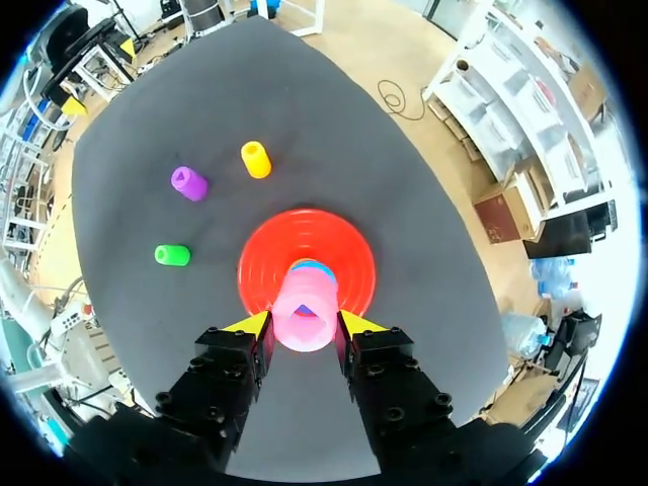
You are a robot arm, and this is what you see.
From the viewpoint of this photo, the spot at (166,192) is twenty-eight centimetres away.
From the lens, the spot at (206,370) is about six centimetres away.
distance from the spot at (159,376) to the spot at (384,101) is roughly one hundred sixty-two centimetres
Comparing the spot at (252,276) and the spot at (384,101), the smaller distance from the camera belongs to the spot at (252,276).
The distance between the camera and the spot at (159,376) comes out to twenty-five centimetres.
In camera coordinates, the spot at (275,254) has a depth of twenty-six centimetres.
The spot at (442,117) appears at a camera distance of one hundred eleven centimetres.
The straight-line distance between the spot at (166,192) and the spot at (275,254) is twenty-one centimetres.
